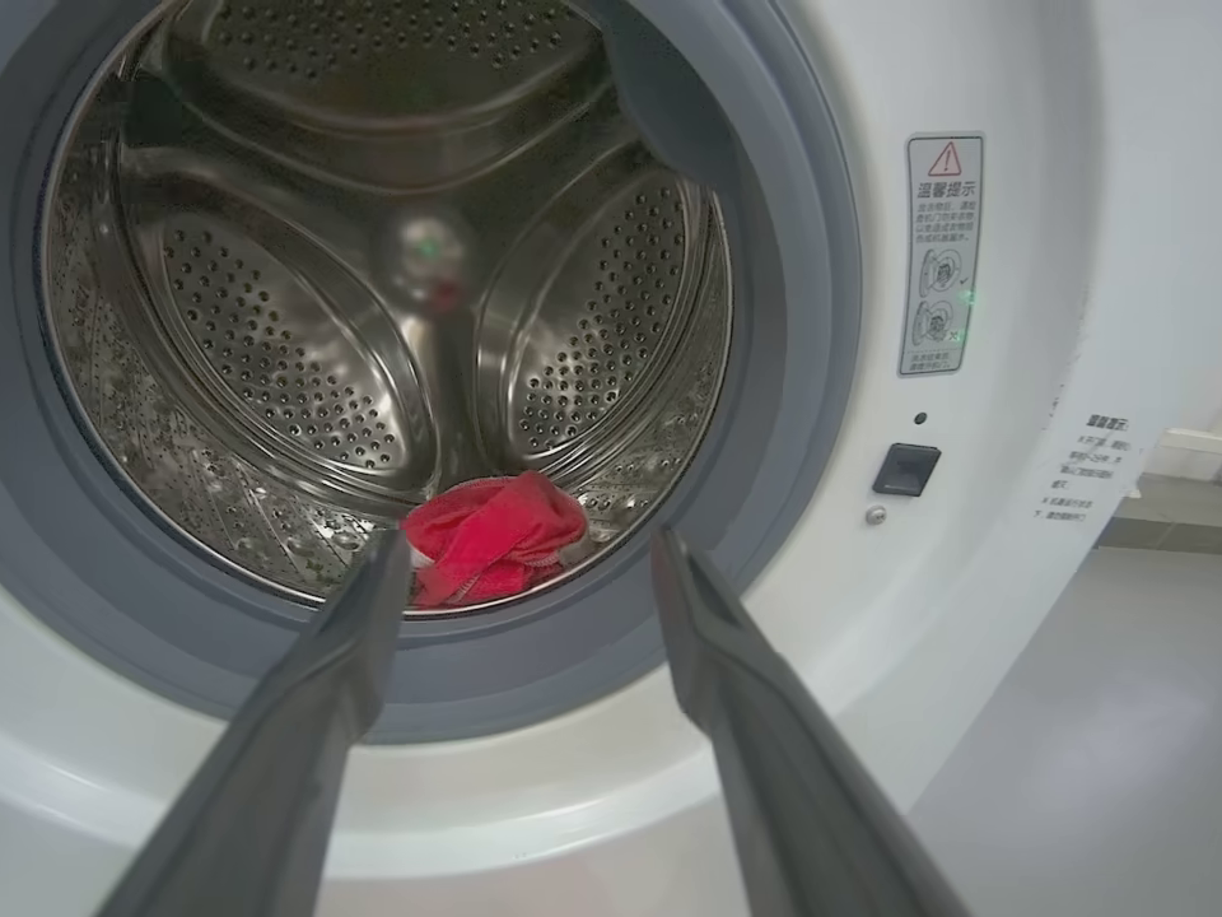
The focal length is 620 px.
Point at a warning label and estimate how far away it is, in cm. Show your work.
Location: (942, 255)
Endpoints: (937, 375), (946, 134)
Size in the image = √((946 - 937)² + (375 - 134)²) = 241 px
Actual size ≈ 8.1 cm
Depth = focal length · actual size / size in the image = 620 · 8.1 / 241 = 20.8 cm
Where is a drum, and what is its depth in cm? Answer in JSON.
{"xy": [288, 319], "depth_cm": 50.7}
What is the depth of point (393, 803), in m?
0.304
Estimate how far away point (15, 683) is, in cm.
24.3
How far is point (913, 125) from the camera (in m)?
0.180
